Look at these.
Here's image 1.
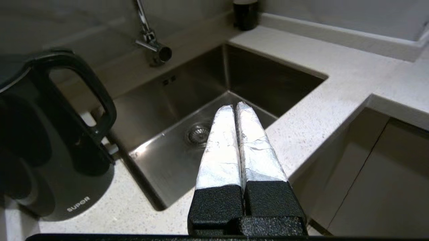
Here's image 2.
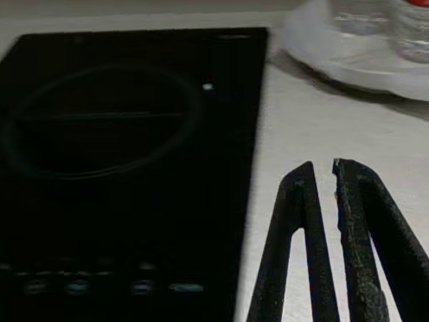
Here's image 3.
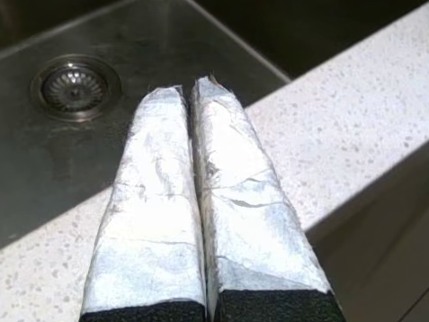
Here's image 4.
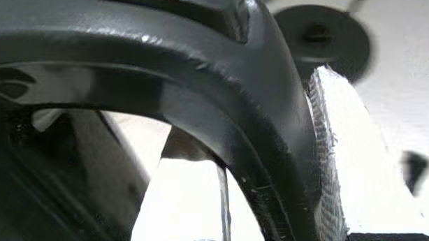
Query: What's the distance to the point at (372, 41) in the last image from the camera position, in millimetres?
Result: 562 mm
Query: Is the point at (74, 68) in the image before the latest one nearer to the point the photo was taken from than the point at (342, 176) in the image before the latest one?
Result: no
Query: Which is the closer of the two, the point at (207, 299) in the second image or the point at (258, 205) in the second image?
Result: the point at (207, 299) in the second image
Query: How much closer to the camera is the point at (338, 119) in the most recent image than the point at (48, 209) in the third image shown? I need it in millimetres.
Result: 519 mm
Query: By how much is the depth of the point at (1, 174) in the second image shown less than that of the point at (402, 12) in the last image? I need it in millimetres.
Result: 80 mm
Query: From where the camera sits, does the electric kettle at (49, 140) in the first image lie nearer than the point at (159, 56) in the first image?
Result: yes
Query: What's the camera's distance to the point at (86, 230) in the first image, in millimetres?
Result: 337 mm
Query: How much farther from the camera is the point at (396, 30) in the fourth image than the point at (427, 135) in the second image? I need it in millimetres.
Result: 82 mm
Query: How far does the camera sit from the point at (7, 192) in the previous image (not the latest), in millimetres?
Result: 622 mm
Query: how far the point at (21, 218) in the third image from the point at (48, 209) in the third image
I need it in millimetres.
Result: 31 mm
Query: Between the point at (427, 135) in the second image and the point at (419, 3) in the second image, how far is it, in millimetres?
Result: 121 mm
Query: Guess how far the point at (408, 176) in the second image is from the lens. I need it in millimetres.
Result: 456 mm
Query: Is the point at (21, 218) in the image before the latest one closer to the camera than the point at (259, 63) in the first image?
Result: yes
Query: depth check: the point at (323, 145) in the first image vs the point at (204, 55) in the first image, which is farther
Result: the point at (204, 55) in the first image
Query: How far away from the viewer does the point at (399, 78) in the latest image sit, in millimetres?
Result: 519 mm
